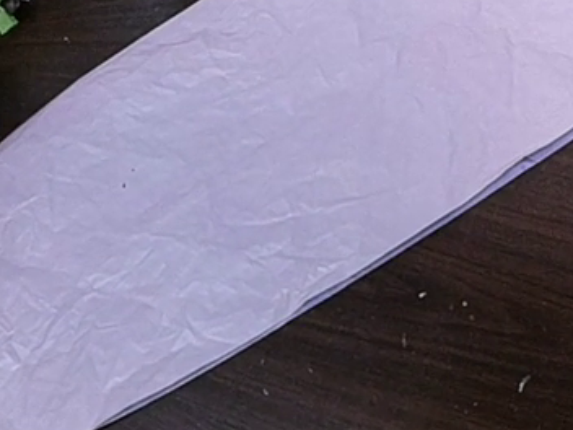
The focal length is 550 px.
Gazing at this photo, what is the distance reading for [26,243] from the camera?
0.370 m

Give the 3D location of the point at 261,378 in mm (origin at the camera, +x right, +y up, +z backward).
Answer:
(-13, -83, -274)

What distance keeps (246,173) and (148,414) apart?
0.495 ft

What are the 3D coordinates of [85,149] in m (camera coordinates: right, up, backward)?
(-0.148, 0.050, -0.389)

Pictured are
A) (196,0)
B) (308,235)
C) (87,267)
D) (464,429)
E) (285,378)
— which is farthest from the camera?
(196,0)

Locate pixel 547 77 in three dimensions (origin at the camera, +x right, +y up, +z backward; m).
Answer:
(0.151, 0.082, -0.292)

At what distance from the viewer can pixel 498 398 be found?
23.2 cm

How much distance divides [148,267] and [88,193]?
85 mm

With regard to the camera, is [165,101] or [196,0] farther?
[196,0]

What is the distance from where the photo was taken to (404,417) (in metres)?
0.242

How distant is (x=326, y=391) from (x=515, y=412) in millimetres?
92

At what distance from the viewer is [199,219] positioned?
0.327m

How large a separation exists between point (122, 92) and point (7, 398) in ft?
0.771

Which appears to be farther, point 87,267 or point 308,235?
point 87,267

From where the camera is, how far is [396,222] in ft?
0.936

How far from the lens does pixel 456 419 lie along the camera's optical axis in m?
0.234

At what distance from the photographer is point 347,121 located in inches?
12.65

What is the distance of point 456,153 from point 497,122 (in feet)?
0.100

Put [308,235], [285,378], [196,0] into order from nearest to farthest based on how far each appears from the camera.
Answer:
[285,378] < [308,235] < [196,0]

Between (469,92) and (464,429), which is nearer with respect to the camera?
(464,429)

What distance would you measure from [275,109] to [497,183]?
0.142 m

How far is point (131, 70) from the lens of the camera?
405 mm

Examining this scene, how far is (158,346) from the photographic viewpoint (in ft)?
0.984
